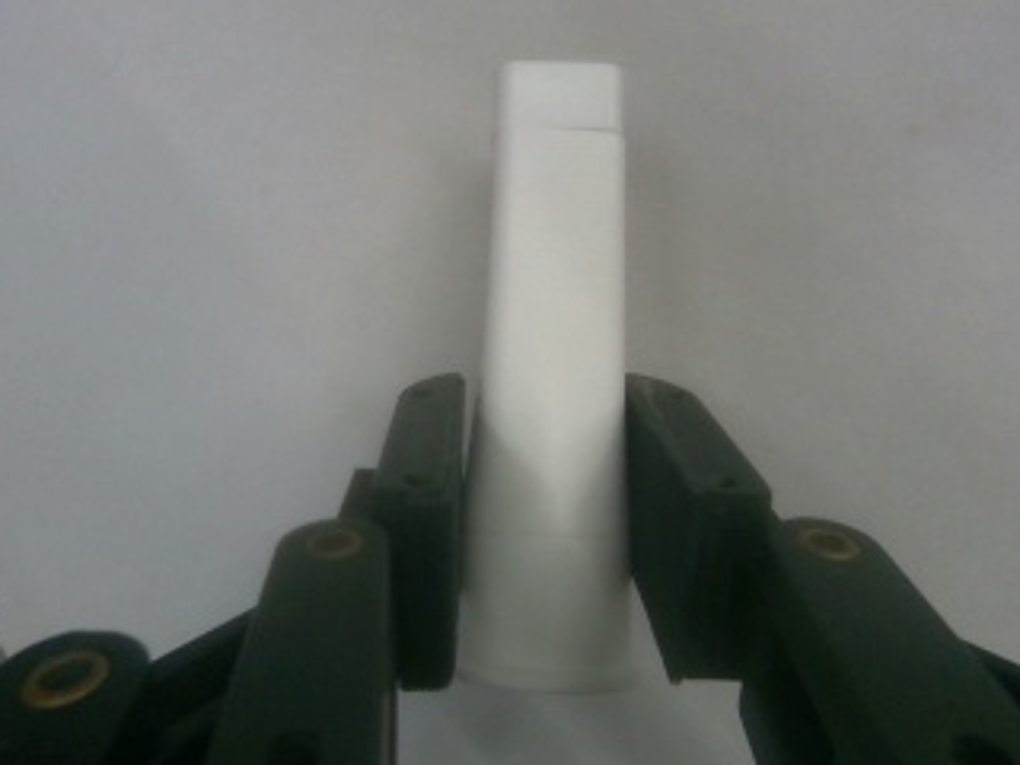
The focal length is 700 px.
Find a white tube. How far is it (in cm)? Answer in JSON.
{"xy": [543, 581], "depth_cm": 7.5}
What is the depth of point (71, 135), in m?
0.133
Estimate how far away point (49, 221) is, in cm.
13.0
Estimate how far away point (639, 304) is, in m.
0.127
